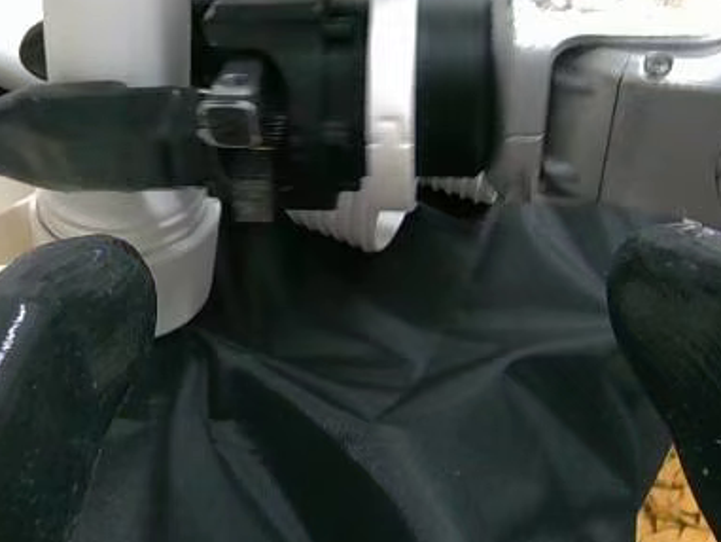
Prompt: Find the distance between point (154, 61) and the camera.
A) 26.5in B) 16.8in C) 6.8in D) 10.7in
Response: C)

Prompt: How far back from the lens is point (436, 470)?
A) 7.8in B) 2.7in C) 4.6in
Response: A)

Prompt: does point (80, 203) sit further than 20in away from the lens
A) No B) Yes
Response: A)

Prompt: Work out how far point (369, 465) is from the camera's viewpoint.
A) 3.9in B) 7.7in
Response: B)

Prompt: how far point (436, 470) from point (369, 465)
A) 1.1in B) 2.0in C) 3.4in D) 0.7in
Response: D)

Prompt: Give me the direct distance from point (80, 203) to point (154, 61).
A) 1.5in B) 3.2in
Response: A)

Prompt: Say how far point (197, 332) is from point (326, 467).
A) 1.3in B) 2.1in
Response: B)

